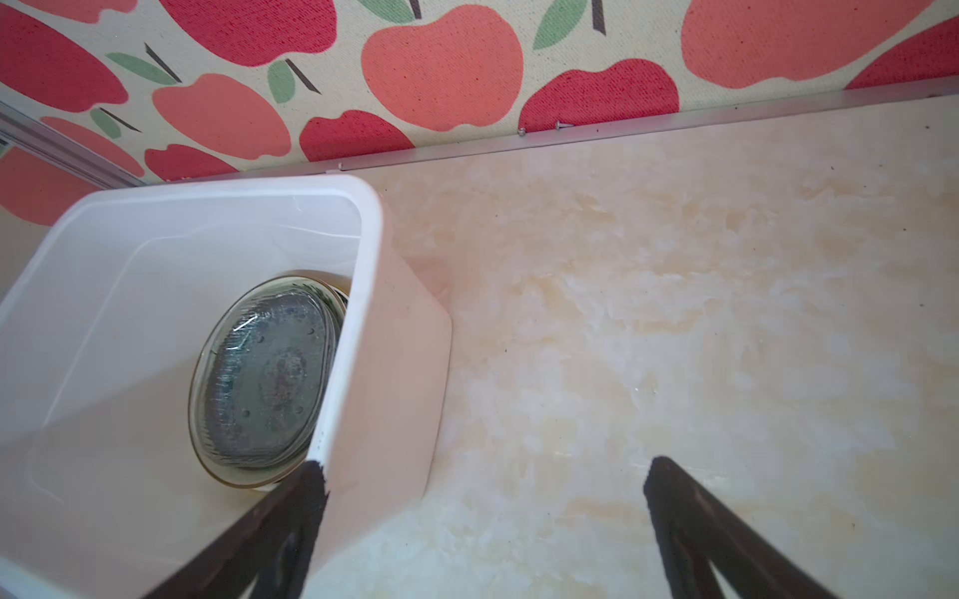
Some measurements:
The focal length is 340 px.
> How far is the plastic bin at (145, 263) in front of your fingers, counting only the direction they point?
24.0 cm more.
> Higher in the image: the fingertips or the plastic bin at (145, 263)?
In the image, the plastic bin at (145, 263) appears higher than the fingertips.
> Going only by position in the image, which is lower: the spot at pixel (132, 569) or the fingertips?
The spot at pixel (132, 569) is lower in the image.
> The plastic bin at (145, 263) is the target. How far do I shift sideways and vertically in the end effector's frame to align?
You'd move 33.2 cm to the left and 3.6 cm down.
